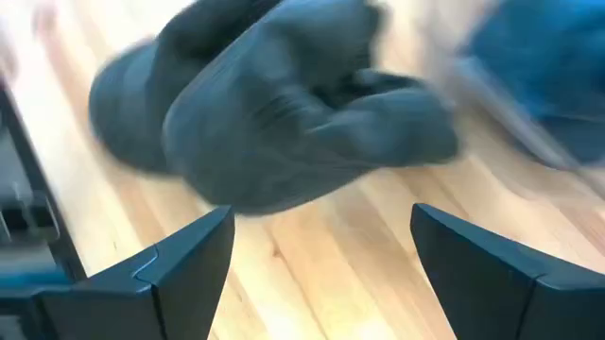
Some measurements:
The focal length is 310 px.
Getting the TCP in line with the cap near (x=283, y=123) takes 2.0cm to the left and 1.9cm up.
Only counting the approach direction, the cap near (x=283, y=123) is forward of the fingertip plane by 7.9cm.
